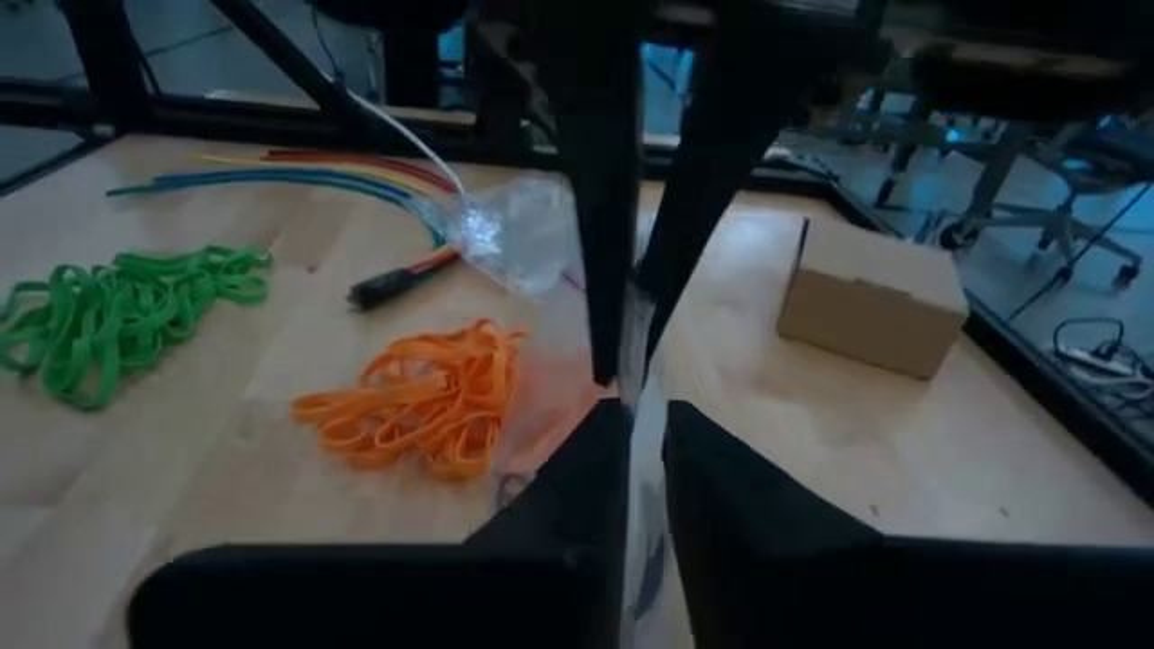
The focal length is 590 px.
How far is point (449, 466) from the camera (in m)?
0.260
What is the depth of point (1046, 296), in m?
2.268
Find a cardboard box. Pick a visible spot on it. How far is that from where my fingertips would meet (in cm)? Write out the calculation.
Where the fingertips would meet: at (638, 426), depth ≈ 10.9 cm
Cardboard box: at (875, 307), depth ≈ 36.8 cm
Ahead = object depth - fingertip depth = 36.8 - 10.9 = 25.9 cm
Right of the fingertips ≈ 17.5 cm
Down from the fingertips ≈ -3.1 cm
Distance = sqrt(ahead^2 + right^2 + down^2) = sqrt(25.9^2 + 17.5^2 + (-3.1)^2) = 31.4 cm
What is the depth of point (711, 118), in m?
0.107
